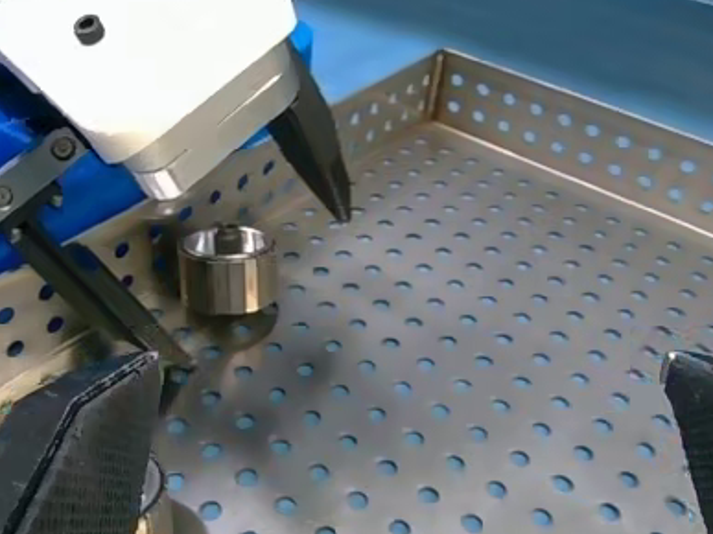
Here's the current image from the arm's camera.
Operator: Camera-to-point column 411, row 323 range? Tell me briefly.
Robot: Approximately 28.8 centimeters.
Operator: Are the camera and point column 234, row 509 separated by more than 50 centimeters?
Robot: no
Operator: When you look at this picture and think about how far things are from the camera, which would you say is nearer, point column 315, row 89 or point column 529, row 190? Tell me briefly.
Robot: That would be point column 315, row 89.
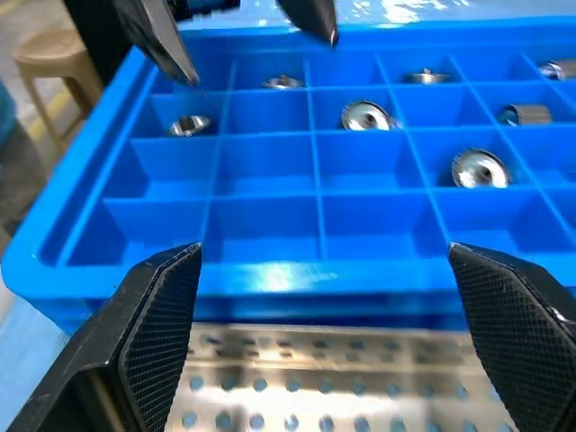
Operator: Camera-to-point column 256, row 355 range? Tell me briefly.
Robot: Approximately 16.0 centimeters.
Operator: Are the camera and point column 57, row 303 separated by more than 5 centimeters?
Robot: yes
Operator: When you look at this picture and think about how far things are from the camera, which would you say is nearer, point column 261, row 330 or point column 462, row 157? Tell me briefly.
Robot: That would be point column 261, row 330.
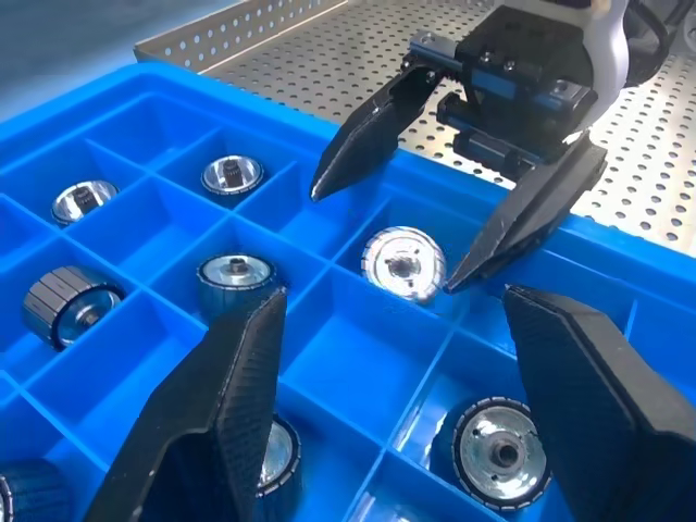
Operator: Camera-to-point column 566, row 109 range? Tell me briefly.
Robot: Approximately 14.6 centimeters.
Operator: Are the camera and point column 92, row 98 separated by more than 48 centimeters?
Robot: no
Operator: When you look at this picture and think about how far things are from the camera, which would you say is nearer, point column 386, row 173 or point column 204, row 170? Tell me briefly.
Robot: That would be point column 386, row 173.
